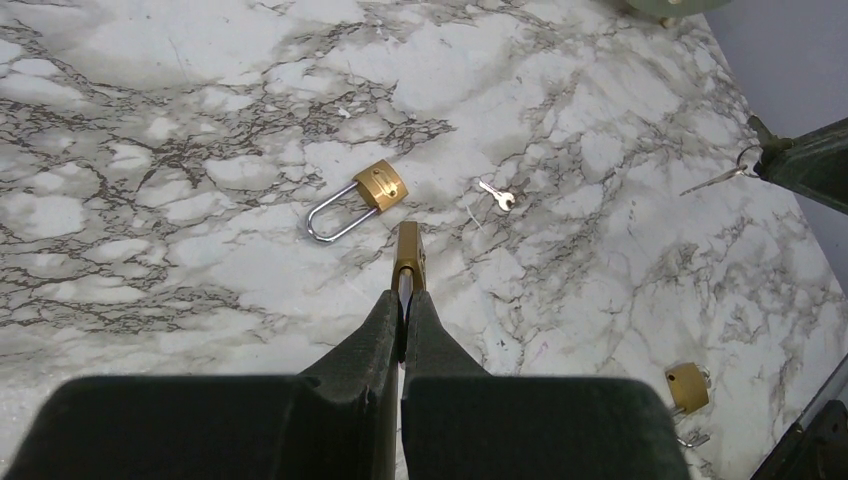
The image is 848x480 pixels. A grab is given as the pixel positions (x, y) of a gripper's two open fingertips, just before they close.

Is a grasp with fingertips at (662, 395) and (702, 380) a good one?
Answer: Yes

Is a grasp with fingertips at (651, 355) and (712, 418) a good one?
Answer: Yes

